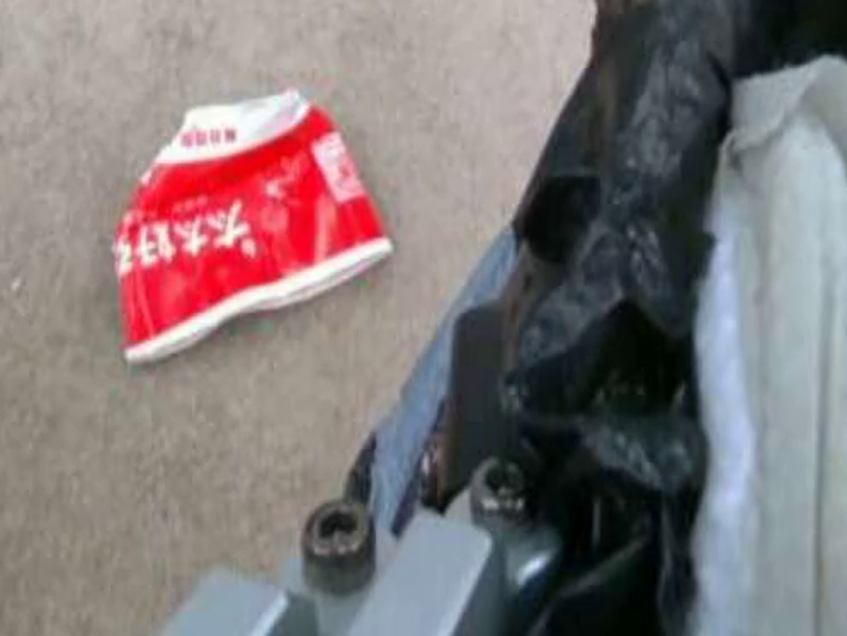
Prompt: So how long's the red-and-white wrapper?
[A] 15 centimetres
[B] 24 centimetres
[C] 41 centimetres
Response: [A] 15 centimetres

